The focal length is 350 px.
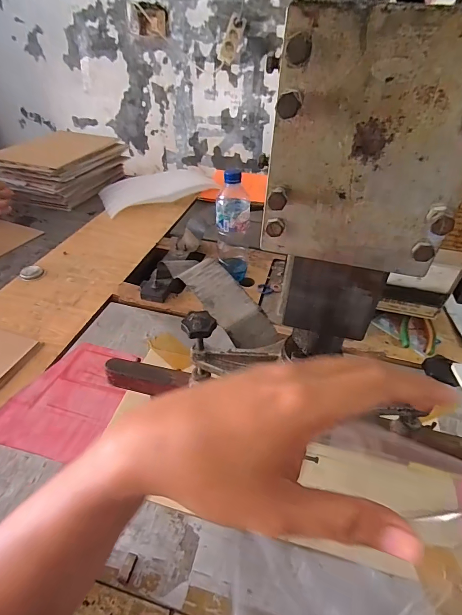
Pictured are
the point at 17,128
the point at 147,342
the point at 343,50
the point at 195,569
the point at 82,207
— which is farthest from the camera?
the point at 17,128

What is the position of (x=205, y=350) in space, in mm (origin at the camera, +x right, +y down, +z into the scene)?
(-28, 48, 386)

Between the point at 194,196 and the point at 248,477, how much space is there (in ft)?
3.29

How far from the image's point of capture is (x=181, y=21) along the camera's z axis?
4.623 ft

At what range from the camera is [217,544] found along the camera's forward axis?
1.225 ft

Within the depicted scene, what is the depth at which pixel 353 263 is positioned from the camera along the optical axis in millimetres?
246

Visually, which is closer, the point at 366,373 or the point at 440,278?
the point at 366,373

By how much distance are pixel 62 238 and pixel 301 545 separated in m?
0.83

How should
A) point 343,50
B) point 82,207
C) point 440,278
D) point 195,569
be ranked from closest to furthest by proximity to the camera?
point 343,50
point 195,569
point 440,278
point 82,207

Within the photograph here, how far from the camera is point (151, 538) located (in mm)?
379

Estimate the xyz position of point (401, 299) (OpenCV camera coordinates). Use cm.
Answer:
(27.7, -1.3, 56.6)

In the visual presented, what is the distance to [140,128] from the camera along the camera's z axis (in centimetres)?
172.3

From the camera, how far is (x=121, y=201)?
104.2 cm

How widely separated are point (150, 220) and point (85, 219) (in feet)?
0.60

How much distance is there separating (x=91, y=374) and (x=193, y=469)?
43.8 cm

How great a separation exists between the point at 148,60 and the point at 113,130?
41.9 cm

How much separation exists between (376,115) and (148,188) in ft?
3.54

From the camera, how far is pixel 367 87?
18.1 cm

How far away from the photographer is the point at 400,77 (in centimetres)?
17.5

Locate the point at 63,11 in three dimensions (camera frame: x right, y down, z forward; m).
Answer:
(-0.734, -1.298, 1.529)

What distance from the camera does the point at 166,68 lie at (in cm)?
154.2

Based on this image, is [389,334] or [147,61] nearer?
[389,334]

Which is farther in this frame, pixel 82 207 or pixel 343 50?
pixel 82 207
